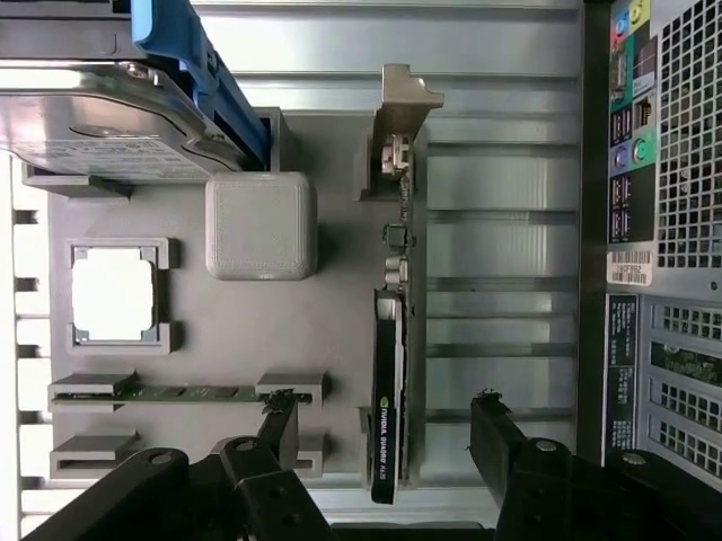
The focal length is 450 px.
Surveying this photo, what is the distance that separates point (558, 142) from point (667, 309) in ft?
0.359

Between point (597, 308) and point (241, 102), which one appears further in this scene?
point (597, 308)

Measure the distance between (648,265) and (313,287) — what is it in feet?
0.568

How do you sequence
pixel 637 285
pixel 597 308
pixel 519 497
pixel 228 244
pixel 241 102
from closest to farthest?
1. pixel 519 497
2. pixel 228 244
3. pixel 241 102
4. pixel 637 285
5. pixel 597 308

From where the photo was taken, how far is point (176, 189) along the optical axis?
25.2 cm

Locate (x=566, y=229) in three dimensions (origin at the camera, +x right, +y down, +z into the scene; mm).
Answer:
(122, -28, 261)

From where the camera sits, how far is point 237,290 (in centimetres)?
25.6

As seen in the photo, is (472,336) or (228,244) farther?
(472,336)

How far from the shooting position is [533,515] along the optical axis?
7.5 centimetres

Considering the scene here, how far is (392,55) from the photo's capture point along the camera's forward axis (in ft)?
0.848

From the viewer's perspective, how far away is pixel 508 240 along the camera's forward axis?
0.262 meters

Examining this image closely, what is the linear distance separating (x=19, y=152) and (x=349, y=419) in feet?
0.671

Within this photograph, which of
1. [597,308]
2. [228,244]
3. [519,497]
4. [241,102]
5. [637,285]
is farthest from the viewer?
[597,308]

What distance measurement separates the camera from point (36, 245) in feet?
0.856

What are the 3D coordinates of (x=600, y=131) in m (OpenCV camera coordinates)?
(0.133, -0.080, 0.244)

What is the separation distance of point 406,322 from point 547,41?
0.195 metres

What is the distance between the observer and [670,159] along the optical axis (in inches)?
7.79

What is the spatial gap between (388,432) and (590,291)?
0.145 meters

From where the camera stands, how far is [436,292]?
26.4cm

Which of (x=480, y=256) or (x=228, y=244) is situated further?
(x=480, y=256)

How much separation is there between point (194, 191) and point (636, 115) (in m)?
0.238

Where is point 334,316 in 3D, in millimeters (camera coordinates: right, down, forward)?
(-15, 23, 258)

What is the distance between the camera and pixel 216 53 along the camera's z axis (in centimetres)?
13.7
